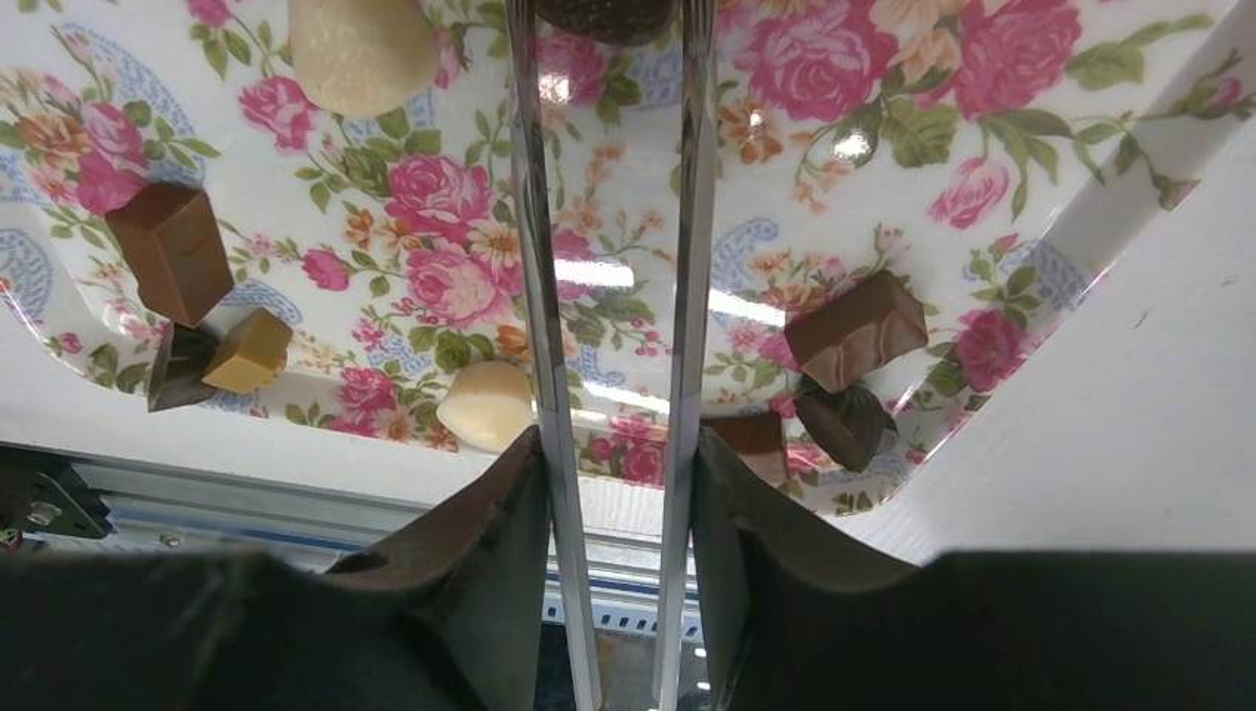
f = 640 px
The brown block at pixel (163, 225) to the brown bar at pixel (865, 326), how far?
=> ~7.4 inches
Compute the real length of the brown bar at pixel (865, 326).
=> ~1.4 inches
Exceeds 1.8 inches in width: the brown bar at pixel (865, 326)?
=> no
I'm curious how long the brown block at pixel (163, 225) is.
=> ~1.5 inches
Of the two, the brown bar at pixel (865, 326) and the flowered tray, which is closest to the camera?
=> the flowered tray
